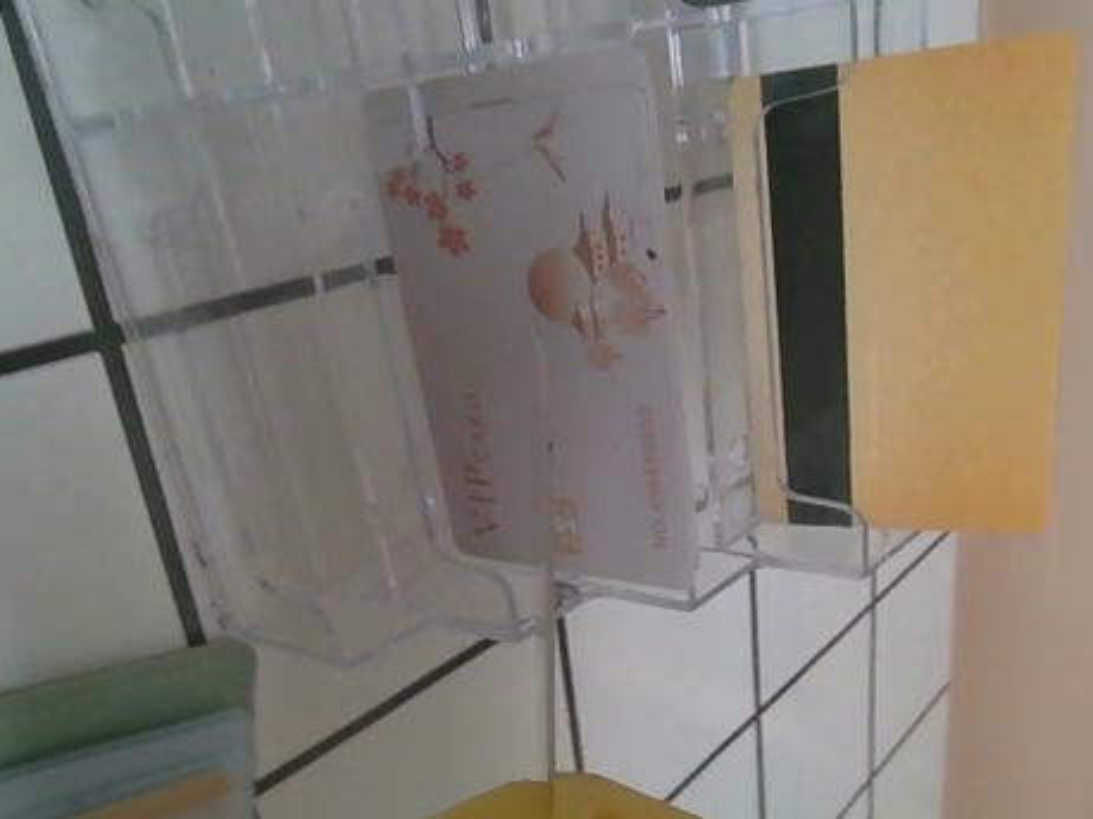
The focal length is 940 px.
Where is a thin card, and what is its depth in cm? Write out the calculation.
Pixel: (522, 208)
Opposite edges: (503, 70), (566, 575)
Size in pixels = √((566 − 503)² + (575 − 70)²) = 509 px
Physical size ≈ 9.0 cm
Distance from the camera = focal length × physical size / size in pixels = 940 × 9.0 / 509 = 16.6 cm
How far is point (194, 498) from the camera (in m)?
0.178
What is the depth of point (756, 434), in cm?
19.0
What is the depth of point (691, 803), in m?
0.336
